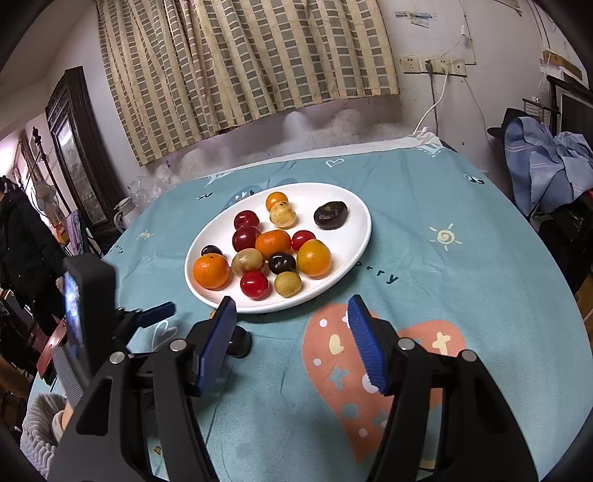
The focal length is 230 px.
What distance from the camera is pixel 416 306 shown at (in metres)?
0.19

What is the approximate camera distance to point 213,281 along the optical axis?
10.14 inches

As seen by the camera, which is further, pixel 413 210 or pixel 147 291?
pixel 147 291

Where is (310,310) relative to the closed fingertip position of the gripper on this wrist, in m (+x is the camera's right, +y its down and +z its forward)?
(0.015, 0.033, 0.096)

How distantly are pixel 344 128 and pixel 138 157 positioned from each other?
3.902 ft

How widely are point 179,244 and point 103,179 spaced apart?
1372mm

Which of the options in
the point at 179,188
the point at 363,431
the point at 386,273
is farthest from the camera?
the point at 179,188

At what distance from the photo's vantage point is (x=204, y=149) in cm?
111.5

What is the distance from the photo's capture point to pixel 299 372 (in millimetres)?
174

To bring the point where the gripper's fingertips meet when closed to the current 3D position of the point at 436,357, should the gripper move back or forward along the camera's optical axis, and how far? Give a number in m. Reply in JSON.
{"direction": "back", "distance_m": 0.061}

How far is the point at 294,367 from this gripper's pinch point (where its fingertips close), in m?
0.09

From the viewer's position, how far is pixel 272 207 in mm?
336

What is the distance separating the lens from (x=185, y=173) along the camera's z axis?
4.004 feet

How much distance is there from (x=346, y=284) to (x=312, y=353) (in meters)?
0.08

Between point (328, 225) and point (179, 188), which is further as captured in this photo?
point (179, 188)

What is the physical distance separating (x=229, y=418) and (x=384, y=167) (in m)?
0.46

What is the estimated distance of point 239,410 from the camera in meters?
0.15

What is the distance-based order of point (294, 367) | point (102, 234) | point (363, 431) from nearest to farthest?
point (363, 431) → point (294, 367) → point (102, 234)

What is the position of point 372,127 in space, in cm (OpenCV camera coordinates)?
(36.3, -52.9, 91.6)

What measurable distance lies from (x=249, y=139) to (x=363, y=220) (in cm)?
97.0

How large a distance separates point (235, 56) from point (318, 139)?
554 mm

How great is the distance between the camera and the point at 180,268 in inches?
13.51

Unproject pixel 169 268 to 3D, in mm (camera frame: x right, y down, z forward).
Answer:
(-215, 45, 351)

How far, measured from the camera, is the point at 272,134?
1.02 m

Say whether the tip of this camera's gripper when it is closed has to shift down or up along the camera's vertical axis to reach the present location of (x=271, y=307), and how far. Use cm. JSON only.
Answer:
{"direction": "down", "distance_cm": 2.2}

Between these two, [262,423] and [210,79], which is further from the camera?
[210,79]

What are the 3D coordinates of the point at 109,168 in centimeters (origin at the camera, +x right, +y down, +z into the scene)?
(-134.4, -53.5, 119.6)
